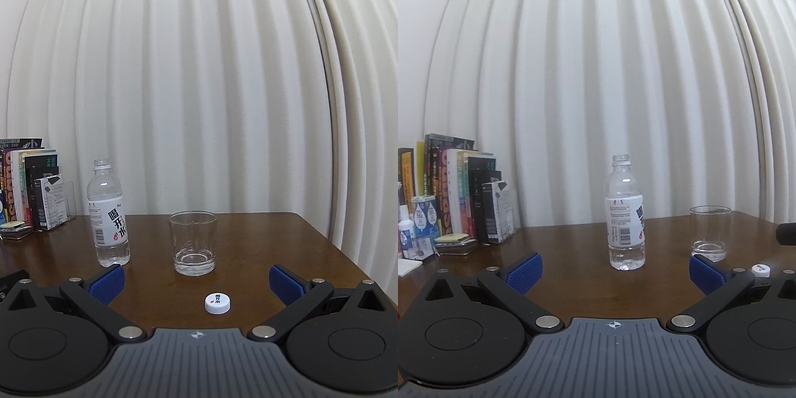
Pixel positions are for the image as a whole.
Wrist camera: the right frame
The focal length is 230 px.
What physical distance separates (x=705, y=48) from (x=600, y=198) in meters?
0.681

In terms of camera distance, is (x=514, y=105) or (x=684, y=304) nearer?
(x=684, y=304)

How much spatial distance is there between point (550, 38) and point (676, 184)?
69.2 centimetres

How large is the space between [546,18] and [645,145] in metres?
0.626

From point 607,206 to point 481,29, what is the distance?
2.963 feet

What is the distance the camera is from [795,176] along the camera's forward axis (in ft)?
2.077

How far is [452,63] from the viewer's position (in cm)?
66.3

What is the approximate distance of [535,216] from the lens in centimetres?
71.9

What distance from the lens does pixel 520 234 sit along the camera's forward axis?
60.7cm

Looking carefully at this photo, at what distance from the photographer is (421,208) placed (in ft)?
1.386

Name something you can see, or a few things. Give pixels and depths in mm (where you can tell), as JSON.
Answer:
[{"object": "brown table", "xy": [569, 242], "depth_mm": 522}, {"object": "clear plastic bottle", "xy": [626, 215]}]

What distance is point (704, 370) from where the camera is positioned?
3.8 cm

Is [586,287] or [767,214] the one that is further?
[767,214]

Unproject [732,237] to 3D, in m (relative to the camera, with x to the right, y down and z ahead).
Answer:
(0.296, 0.085, 0.433)

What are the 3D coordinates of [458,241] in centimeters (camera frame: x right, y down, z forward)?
(-31.7, 9.3, 44.3)

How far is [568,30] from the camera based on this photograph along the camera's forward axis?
0.651 metres

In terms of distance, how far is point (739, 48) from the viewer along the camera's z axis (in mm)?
618

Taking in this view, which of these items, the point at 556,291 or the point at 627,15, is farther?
the point at 627,15
